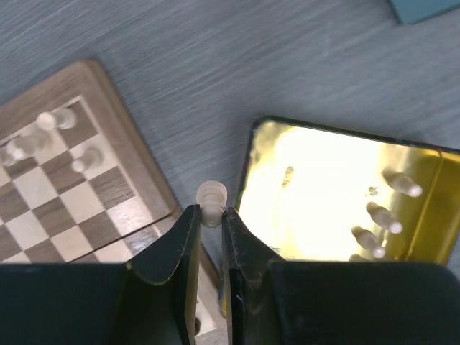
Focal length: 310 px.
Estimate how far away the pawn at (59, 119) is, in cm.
24.0
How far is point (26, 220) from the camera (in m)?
0.28
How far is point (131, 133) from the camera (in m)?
0.26
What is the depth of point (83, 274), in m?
0.03
